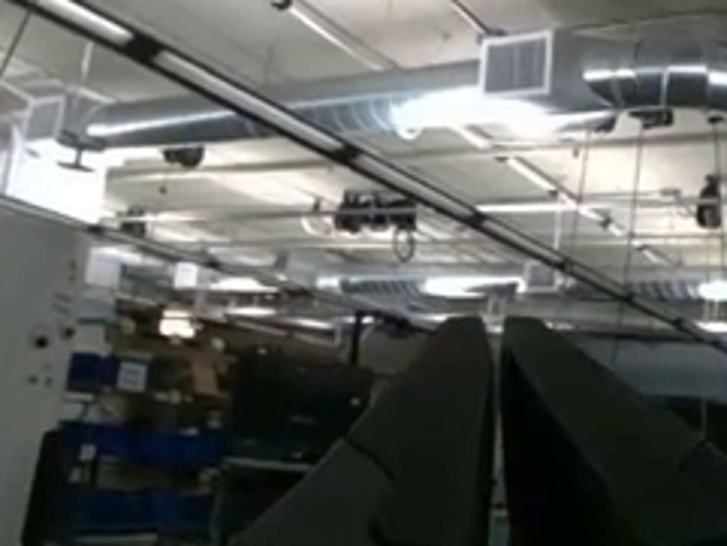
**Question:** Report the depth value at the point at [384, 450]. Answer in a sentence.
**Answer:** The z-distance from the camera to the point at [384, 450] is 0.07 m.

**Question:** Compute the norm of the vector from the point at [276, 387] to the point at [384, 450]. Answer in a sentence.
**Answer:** The segment joining the point at [276, 387] and the point at [384, 450] has a length of 4.14 m.

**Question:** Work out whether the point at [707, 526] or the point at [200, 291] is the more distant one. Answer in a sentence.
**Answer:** Of the point at [707, 526] and the point at [200, 291], the one farther from the camera is the point at [200, 291].

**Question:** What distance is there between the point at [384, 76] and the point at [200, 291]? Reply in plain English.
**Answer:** Straight-line distance, the point at [384, 76] to the point at [200, 291]: 1.90 m.

